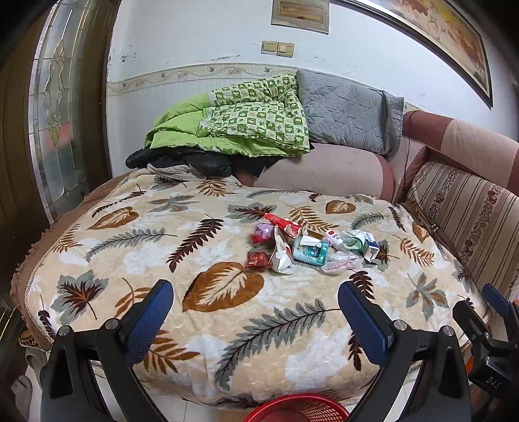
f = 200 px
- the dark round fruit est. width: not in this picture
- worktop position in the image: worktop not visible
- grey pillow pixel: (347, 110)
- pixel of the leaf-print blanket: (162, 253)
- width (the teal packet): 3.3 inches
